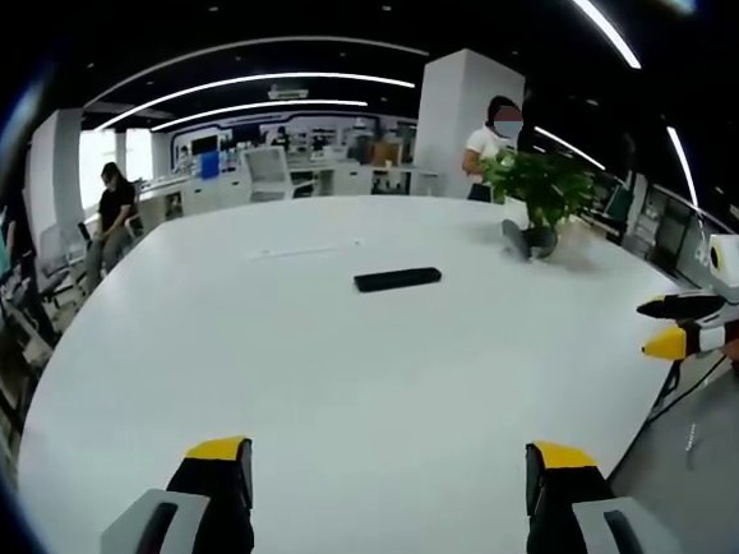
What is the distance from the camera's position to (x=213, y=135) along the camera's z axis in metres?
3.66

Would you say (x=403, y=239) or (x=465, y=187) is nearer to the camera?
(x=403, y=239)

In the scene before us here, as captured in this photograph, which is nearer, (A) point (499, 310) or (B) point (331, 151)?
(A) point (499, 310)

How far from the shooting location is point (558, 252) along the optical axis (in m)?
0.62

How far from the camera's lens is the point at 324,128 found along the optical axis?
4548mm

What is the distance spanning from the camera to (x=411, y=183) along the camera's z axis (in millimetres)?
3031

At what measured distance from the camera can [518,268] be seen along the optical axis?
1.747 ft

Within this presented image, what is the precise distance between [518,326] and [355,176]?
7.852ft

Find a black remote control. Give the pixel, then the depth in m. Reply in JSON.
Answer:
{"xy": [397, 280], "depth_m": 0.433}

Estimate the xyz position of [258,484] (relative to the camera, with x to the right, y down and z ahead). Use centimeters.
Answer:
(-9.1, 15.5, 14.9)

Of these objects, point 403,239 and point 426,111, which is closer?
point 403,239

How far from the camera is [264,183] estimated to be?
6.116ft

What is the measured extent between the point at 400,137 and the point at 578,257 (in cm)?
490.2

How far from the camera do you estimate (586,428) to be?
18.1 cm

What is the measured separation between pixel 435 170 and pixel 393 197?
2.09 m

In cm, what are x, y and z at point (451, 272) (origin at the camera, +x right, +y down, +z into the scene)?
(15.1, -1.0, 48.6)

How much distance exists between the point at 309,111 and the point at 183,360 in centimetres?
532.3

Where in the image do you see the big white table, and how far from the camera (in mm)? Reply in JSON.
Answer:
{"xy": [354, 377], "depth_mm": 260}

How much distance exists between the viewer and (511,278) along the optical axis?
0.48 m
